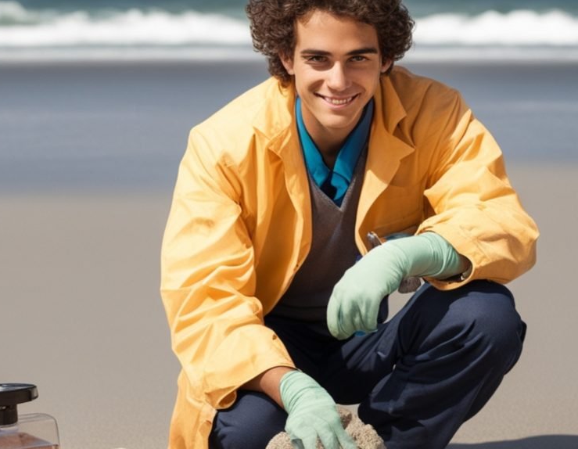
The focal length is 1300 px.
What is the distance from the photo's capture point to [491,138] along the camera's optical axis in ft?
9.28

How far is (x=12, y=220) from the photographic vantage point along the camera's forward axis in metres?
6.04

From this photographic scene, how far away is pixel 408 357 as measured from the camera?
2.75 metres

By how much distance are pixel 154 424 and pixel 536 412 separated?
3.49 ft

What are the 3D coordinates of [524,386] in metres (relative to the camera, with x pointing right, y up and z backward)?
(0.70, -0.48, -3.91)

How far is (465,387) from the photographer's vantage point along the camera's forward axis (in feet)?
8.80

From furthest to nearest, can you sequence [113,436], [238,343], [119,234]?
[119,234] → [113,436] → [238,343]

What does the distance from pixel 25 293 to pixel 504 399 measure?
6.45 feet

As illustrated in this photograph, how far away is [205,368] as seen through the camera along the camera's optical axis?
2606mm

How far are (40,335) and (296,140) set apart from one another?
1909 millimetres

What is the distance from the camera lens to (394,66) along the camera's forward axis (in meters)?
2.98

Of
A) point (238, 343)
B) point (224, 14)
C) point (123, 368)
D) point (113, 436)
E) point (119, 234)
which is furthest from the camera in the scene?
point (224, 14)

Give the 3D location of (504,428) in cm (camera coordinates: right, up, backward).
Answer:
(58, -55, -351)

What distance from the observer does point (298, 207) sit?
2757 mm

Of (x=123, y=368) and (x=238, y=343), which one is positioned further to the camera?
(x=123, y=368)

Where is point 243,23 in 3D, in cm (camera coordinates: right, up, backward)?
(-71, 314, -2042)

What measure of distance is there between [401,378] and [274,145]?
557mm

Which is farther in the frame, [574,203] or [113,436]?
[574,203]

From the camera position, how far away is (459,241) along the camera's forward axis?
8.60 ft

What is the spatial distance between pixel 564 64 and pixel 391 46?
12.1 meters

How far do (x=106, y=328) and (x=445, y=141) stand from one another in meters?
2.00

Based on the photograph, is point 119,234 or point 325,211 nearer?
point 325,211

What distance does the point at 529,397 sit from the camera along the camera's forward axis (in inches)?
149
